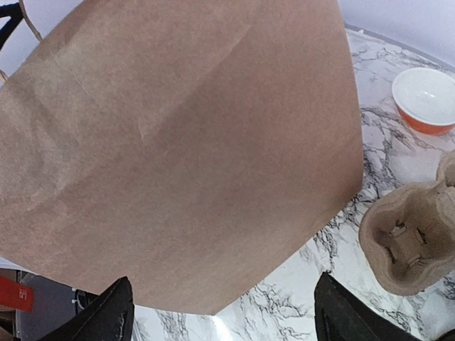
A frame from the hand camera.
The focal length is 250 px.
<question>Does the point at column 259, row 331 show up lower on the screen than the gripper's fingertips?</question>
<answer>Yes</answer>
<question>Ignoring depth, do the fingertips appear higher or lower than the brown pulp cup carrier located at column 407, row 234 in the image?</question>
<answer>Lower</answer>
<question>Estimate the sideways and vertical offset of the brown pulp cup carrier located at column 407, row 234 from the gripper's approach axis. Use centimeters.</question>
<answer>Right by 20.8 centimeters, down by 7.3 centimeters</answer>
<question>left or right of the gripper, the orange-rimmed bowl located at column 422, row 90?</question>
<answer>Right</answer>
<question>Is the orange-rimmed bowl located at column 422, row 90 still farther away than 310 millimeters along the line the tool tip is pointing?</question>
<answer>No</answer>
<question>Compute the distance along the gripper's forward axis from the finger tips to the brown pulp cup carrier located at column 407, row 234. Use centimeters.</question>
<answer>Around 9.8 centimeters</answer>
